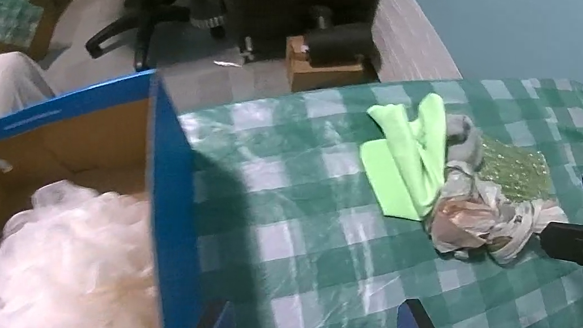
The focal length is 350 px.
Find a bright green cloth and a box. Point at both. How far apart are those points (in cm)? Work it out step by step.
Bright green cloth: pixel (405, 164), depth ≈ 27.7 cm
Box: pixel (112, 135), depth ≈ 23.8 cm
Offset in the image plane ≈ 23.5 cm
Depth offset = 27.7 - 23.8 = 3.9 cm
Straight-line distance = √(offset in the image plane² + depth offset²) = √(23.5² + 3.9²) = 23.8 cm
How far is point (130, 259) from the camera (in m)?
0.160
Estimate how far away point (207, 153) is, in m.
0.301
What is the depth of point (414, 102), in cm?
33.6
